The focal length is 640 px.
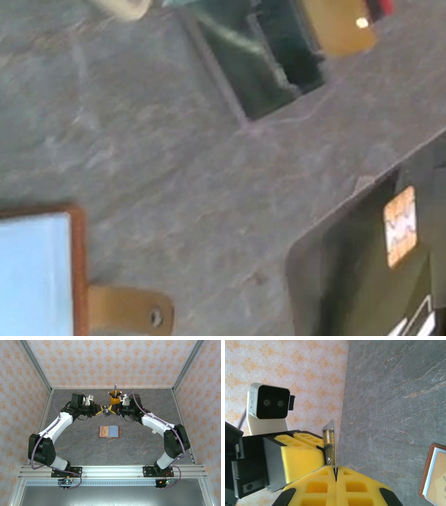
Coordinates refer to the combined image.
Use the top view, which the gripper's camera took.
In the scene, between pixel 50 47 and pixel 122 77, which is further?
pixel 122 77

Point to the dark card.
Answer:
[395,252]

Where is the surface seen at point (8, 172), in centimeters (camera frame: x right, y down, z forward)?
(-9.1, 0.2, 29.1)

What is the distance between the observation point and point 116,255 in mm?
338

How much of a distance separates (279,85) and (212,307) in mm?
141

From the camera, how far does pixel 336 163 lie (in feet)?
1.647

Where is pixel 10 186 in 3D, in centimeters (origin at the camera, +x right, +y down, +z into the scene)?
(-9.1, 0.8, 29.2)

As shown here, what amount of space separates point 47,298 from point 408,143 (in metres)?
0.405

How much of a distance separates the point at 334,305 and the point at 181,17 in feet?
0.972

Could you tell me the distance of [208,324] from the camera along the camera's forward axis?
1.301ft

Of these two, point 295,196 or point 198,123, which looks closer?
point 198,123

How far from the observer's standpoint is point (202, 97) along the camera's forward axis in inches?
14.98

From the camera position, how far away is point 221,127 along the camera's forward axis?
395 mm

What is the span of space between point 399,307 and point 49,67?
240 mm

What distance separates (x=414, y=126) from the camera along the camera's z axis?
61.3 centimetres

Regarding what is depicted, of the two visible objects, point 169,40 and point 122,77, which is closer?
point 122,77

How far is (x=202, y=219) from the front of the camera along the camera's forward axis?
1.270ft

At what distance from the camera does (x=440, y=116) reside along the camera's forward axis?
26.20 inches
